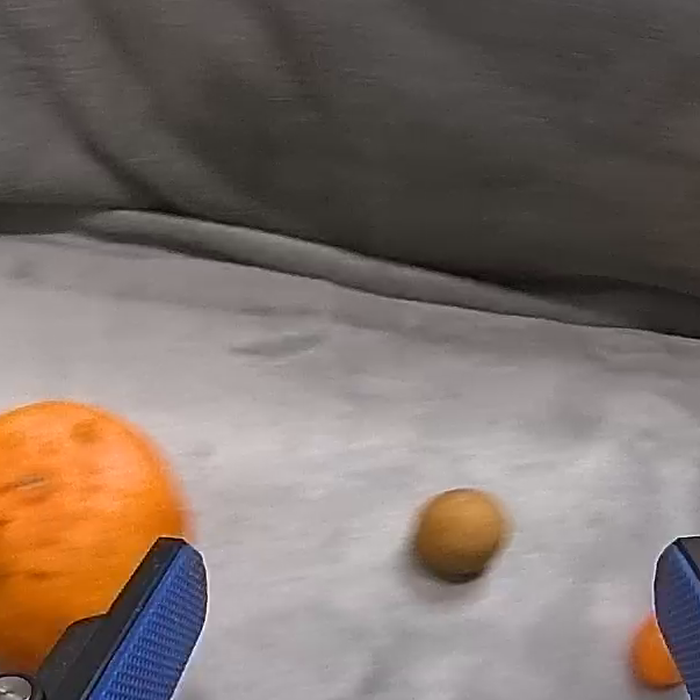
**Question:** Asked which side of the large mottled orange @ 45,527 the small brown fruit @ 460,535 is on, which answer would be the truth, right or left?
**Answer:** Right

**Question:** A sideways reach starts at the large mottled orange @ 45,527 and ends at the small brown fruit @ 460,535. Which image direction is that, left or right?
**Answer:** Right

